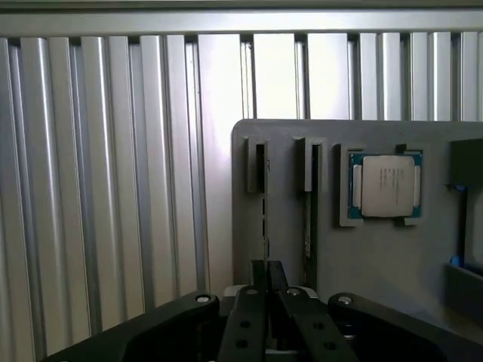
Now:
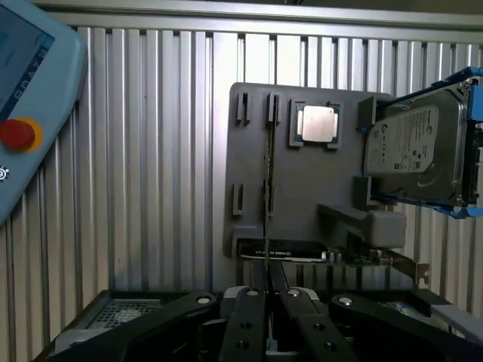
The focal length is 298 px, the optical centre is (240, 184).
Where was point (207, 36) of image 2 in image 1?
[187, 42]
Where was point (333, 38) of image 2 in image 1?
[401, 32]
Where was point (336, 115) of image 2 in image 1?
[417, 168]
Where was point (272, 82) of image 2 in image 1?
[301, 111]
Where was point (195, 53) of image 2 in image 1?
[169, 71]
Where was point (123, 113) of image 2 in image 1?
[52, 182]
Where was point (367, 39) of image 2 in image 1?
[458, 32]
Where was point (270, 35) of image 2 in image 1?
[296, 33]
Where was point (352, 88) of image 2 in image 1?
[436, 114]
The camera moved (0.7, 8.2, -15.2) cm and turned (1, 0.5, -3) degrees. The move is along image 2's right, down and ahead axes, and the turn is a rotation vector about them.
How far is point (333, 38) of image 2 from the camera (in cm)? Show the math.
In image 1: (401, 32)
Lens distortion: small
With the camera's turn undone = (401, 32) rotated by (-1, -0.5, 3) degrees = (404, 48)
Shift in x = 404 − 333 = 71 px
Pixels from centre = 404 − 240 = 164 px
Depth = (focal length × move right − pixels from centre × move ahead) / shift = (298 × 0.7 − 164 × (-15.2)) / 71 = (208.6 − (-2492.8)) / 71 = 2701.4 / 71 = 38.0 cm
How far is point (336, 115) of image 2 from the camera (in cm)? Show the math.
In image 1: (417, 168)
Lens distortion: small
With the camera's turn undone = (417, 168) rotated by (-1, -0.5, 3) degrees = (414, 182)
Shift in x = 414 − 336 = 78 px
Pixels from centre = 414 − 240 = 174 px
Depth = (focal length × move right − pixels from centre × move ahead) / shift = (298 × 0.7 − 174 × (-15.2)) / 78 = (208.6 − (-2644.8)) / 78 = 2853.4 / 78 = 36.6 cm
